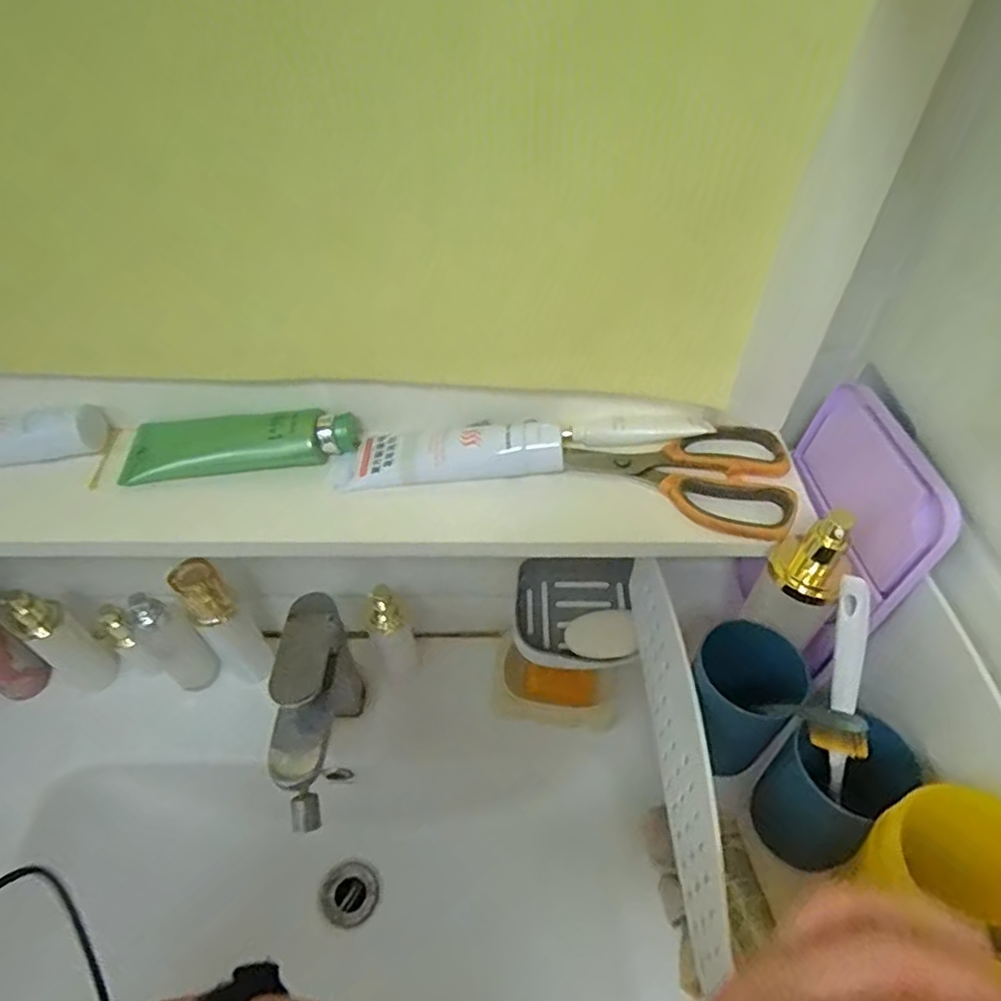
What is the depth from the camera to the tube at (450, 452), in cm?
43.9
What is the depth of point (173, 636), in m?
0.602
